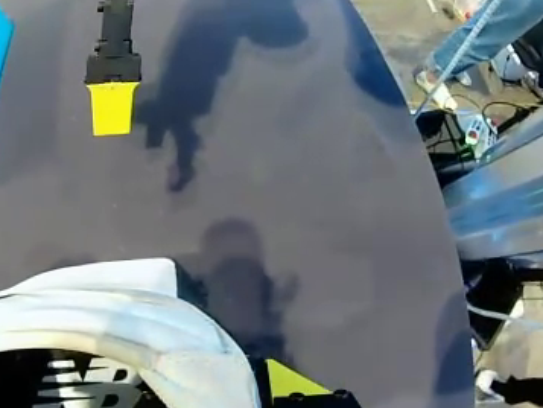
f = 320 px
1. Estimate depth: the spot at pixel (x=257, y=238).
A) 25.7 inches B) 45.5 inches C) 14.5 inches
C)
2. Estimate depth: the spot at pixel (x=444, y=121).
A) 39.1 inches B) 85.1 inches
A)
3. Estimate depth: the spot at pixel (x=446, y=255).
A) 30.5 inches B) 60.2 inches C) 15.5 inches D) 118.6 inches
C)
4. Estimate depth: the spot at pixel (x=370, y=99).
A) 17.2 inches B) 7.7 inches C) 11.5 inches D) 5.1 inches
A)
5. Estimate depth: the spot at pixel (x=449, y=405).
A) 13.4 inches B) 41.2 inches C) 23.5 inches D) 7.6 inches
A)
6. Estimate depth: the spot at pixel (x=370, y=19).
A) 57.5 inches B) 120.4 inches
A)
